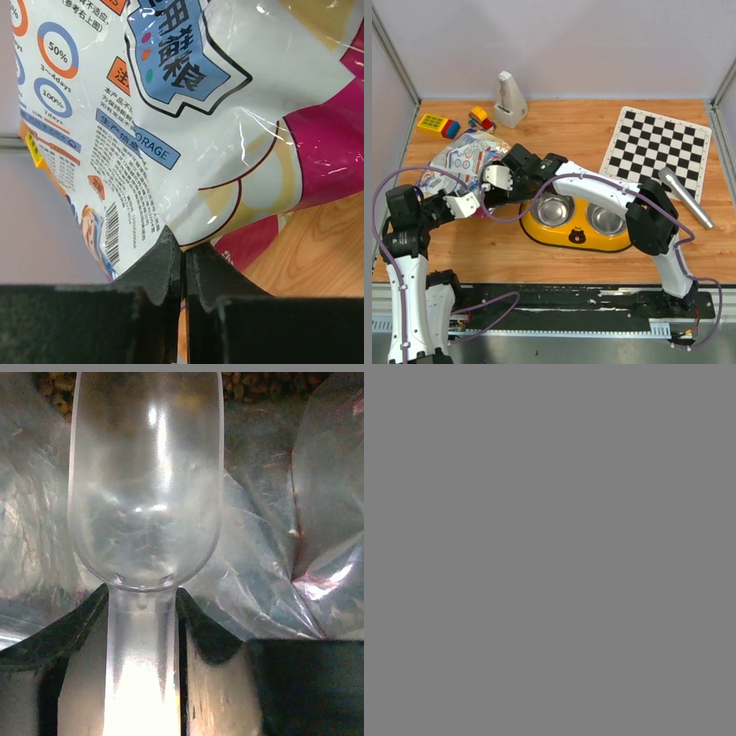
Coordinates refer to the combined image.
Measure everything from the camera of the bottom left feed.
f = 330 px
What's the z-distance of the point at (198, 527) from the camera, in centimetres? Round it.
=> 13 cm, roughly.
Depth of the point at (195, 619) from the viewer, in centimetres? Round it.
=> Maybe 10 cm.
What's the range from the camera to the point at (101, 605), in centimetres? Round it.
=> Somewhere near 11 cm.
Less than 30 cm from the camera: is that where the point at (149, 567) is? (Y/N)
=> Y
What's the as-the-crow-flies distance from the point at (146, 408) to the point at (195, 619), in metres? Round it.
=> That's roughly 0.08 m.
